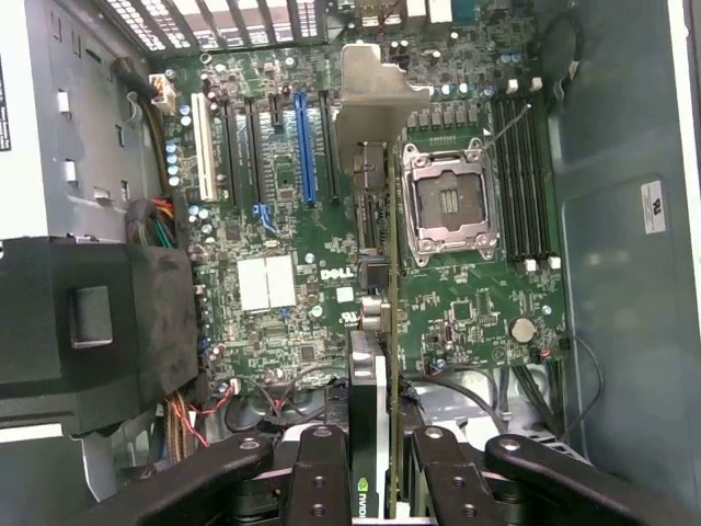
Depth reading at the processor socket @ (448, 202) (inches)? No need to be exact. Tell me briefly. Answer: Depth: 14 inches.
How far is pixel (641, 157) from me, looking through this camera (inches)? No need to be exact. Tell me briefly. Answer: Depth: 10 inches.
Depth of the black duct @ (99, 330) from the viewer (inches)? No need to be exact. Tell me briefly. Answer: Depth: 9 inches.
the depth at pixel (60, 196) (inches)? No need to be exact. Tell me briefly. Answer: 9 inches, roughly.
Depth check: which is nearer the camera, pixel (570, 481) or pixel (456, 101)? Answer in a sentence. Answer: I'd say pixel (570, 481).
